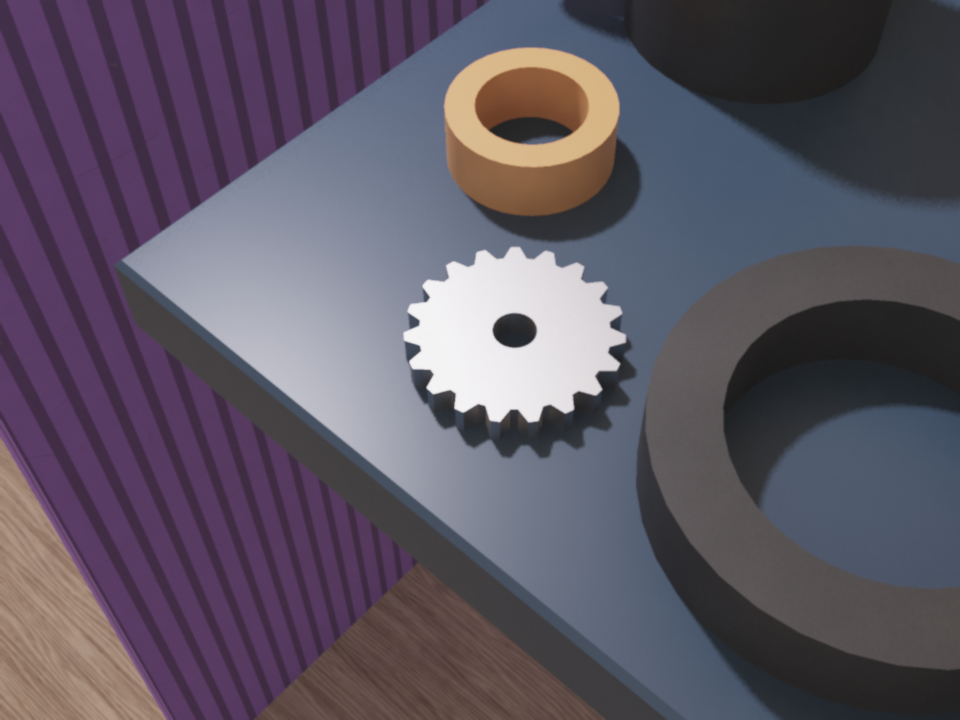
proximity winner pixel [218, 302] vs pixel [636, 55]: Pixel [218, 302]
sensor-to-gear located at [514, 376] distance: 30.6 centimeters
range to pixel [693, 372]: 28.7 centimeters
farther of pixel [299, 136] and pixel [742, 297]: Pixel [299, 136]
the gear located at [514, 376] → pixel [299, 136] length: 11.3 centimeters
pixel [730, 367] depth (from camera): 28.7 centimeters
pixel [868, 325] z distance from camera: 30.7 centimeters
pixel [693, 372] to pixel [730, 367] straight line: 0.9 centimeters
